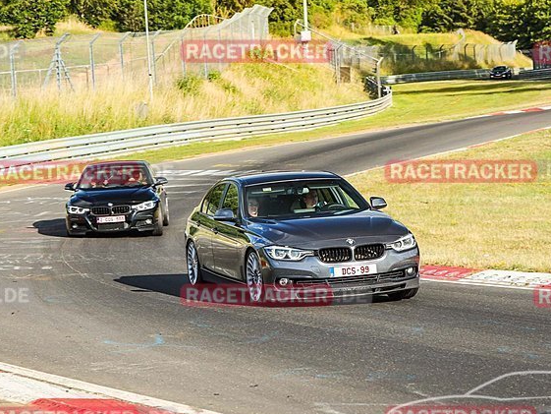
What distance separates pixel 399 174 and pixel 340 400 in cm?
2200

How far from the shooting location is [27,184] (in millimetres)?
32325

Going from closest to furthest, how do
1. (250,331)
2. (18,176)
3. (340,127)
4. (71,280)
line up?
1. (250,331)
2. (71,280)
3. (18,176)
4. (340,127)

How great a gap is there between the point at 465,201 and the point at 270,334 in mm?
14293

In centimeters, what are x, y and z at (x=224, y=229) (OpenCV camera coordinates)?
(-65, 29, 1343)

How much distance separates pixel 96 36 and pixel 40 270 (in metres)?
26.0

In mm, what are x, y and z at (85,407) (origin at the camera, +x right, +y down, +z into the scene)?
(-1207, 1275, 6766)

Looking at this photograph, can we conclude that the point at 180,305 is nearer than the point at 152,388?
No

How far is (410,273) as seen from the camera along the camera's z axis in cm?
1197

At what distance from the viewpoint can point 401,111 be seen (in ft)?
190

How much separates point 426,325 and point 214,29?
140 feet

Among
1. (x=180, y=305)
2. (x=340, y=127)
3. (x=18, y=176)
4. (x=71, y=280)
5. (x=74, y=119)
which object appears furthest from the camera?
(x=340, y=127)

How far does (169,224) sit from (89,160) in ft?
49.3

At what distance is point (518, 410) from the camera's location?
705cm

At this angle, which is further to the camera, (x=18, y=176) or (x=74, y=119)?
(x=74, y=119)

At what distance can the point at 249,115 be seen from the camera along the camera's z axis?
46777 mm

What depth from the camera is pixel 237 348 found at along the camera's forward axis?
387 inches

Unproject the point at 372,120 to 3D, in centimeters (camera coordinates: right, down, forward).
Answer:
(485, -431, 5285)

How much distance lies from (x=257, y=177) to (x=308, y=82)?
4710cm

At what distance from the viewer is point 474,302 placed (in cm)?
1192

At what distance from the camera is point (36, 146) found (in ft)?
114

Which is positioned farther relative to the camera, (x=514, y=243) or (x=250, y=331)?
(x=514, y=243)

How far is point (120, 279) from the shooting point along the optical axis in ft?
49.5
